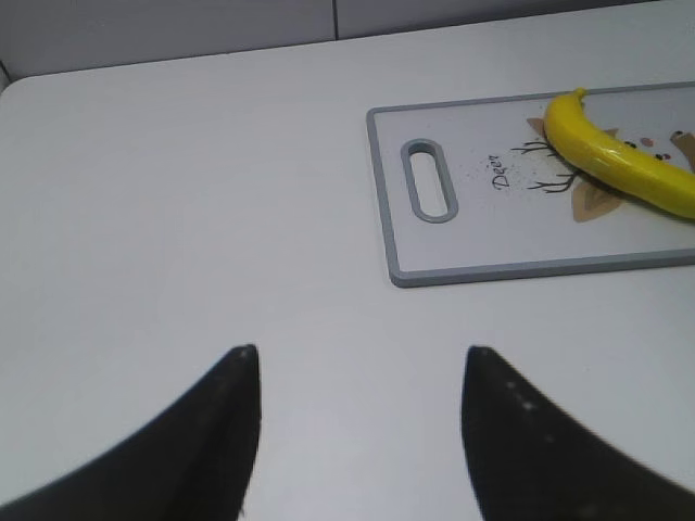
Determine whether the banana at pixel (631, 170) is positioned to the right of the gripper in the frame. Yes
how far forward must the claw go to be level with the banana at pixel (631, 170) Around 333 millimetres forward.
